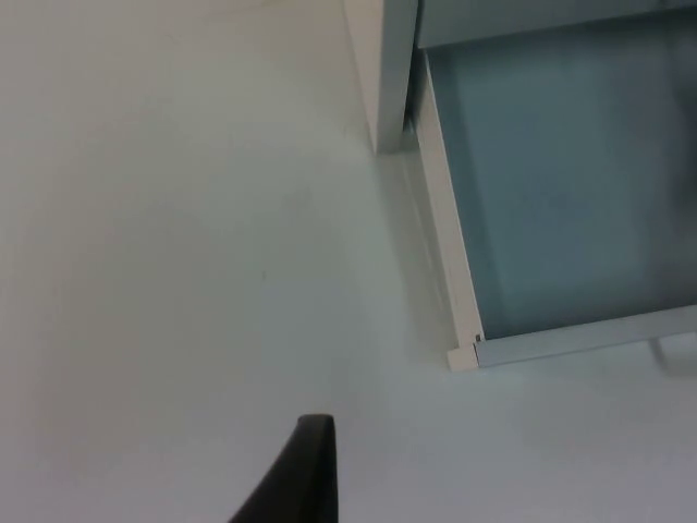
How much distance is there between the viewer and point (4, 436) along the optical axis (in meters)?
0.369

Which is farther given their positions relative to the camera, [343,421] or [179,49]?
[179,49]

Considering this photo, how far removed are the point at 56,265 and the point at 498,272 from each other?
10.29 inches

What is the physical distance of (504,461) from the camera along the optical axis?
14.23 inches

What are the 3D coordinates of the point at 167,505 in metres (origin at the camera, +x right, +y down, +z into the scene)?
(-0.098, 0.122, 0.356)

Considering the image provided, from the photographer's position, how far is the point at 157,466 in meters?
0.363

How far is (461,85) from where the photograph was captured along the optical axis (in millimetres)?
410

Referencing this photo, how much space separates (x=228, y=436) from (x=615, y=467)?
209mm

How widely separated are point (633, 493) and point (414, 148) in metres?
0.232

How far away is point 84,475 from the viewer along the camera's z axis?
0.362 m

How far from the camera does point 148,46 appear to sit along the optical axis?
0.448 metres

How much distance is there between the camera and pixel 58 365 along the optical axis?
0.381 m

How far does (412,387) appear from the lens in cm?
37.4

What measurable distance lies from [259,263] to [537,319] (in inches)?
6.49

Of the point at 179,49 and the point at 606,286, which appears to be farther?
the point at 179,49

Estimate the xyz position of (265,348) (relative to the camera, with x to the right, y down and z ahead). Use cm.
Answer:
(-5.0, 4.3, 38.3)

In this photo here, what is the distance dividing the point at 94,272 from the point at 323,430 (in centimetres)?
32.7

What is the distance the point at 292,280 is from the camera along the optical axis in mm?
395

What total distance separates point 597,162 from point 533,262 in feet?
0.251

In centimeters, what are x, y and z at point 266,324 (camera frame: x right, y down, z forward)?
(-5.0, 2.9, 38.7)
